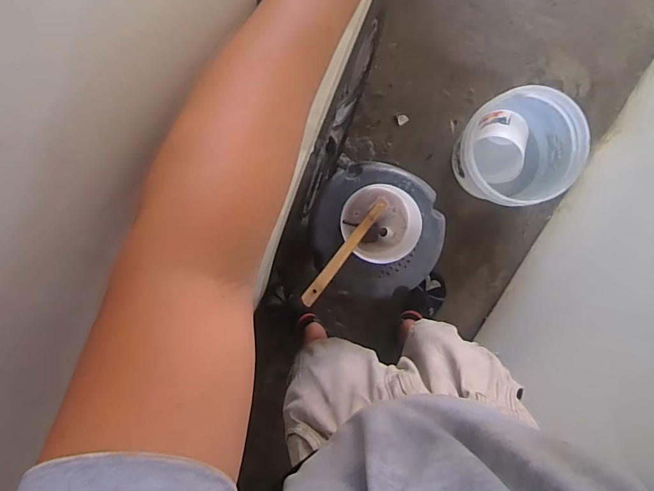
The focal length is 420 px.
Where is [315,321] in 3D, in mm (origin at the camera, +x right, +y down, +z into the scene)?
(-39, 252, 1405)

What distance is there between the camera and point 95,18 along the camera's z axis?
256 millimetres

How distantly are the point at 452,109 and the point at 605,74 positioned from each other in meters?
0.503

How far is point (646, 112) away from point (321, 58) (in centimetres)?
131.4

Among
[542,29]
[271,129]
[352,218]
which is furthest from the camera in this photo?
[542,29]

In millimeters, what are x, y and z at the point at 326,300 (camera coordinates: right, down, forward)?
(-1, 187, 1441)

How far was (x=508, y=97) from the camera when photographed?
1.172m

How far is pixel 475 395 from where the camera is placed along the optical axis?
63.2cm

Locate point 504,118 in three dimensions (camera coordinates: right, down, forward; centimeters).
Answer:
(49.5, -35.3, 117.5)

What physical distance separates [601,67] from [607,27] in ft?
0.416

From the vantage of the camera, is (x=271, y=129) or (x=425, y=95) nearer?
(x=271, y=129)

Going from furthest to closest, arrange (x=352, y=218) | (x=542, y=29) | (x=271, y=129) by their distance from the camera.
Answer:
(x=542, y=29)
(x=352, y=218)
(x=271, y=129)

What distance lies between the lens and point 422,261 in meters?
1.009

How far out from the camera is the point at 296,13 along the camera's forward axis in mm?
289

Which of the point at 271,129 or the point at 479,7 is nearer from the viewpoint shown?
the point at 271,129

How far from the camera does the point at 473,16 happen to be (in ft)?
4.523

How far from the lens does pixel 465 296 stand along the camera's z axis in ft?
4.791

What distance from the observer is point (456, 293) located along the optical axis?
57.45 inches

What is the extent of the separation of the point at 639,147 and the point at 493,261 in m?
0.519

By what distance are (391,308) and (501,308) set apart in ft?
1.209

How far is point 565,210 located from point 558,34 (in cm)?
56.6

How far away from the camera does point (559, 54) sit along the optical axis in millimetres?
1372
